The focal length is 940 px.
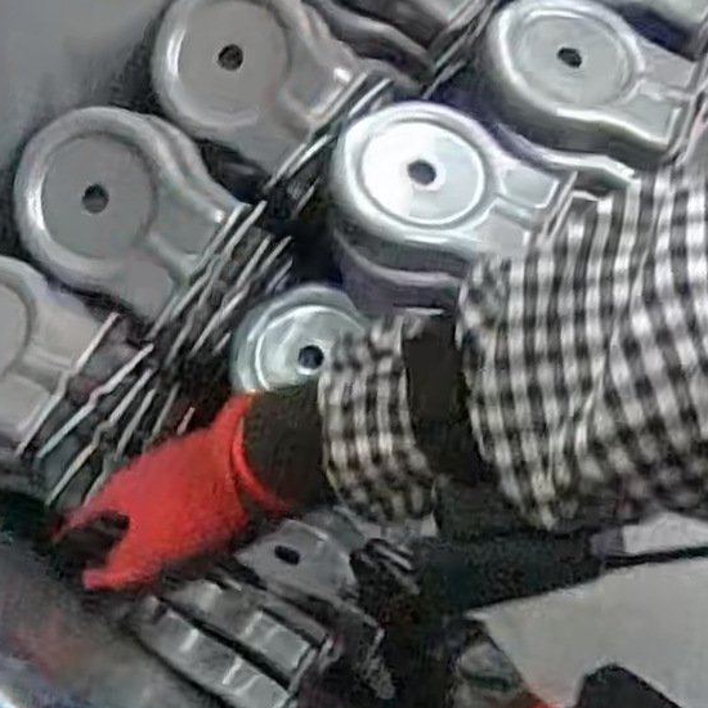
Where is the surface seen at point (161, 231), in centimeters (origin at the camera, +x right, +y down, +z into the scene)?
(-10.3, -6.6, 50.2)

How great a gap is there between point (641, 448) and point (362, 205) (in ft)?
0.887

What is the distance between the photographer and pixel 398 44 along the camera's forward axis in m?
0.600

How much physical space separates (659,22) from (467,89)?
0.393 feet

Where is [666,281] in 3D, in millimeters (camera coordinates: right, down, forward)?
(84, -19, 253)

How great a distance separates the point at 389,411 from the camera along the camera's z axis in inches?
13.07

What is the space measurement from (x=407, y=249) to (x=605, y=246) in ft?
0.701

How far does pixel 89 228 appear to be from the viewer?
0.514m

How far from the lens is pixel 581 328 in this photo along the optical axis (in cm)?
28.3

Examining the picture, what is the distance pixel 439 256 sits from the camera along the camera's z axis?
0.496 metres

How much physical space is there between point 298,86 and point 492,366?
29.4 centimetres

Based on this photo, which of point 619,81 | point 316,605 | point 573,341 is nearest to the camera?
point 573,341

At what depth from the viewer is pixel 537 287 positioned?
285mm

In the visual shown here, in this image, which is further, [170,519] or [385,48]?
[385,48]

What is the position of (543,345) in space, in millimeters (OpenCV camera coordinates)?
(58, -3, 287)

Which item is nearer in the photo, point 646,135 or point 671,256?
point 671,256

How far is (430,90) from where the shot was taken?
1.997 ft

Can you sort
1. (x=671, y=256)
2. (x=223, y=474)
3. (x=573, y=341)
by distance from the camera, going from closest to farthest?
(x=671, y=256), (x=573, y=341), (x=223, y=474)

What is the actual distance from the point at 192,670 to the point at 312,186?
27.1cm

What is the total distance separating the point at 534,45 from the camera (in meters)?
0.547

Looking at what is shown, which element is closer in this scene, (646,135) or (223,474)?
(223,474)

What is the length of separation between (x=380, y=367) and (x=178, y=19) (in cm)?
30.8

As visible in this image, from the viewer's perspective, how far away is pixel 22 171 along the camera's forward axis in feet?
1.689
